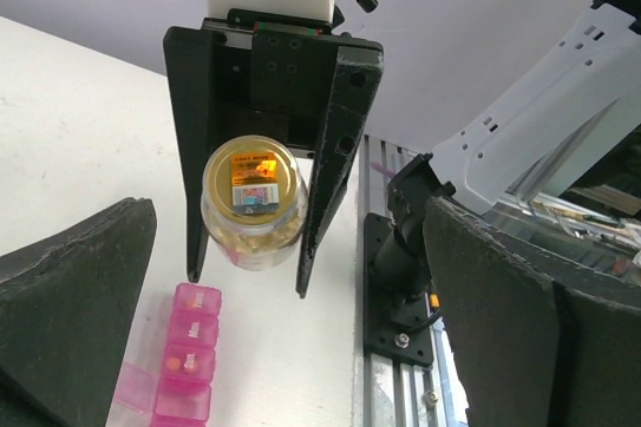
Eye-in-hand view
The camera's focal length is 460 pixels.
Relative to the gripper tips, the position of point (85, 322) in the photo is lower.
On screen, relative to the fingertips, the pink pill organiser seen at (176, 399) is lower.
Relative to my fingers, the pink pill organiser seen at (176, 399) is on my left.
